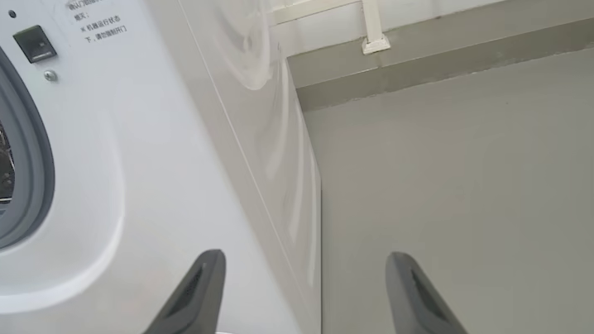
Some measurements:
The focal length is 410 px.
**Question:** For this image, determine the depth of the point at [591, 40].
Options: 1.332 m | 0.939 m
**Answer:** 0.939 m

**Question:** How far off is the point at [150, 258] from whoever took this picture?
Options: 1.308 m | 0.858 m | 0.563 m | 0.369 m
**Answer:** 0.369 m

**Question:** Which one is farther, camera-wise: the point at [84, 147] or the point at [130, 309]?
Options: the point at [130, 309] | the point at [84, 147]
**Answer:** the point at [130, 309]

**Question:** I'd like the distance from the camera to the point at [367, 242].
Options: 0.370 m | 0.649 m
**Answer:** 0.649 m

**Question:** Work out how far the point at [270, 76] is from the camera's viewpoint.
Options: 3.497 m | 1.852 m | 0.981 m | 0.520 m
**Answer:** 0.520 m

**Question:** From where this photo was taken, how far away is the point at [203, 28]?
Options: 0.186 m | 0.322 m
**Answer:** 0.322 m

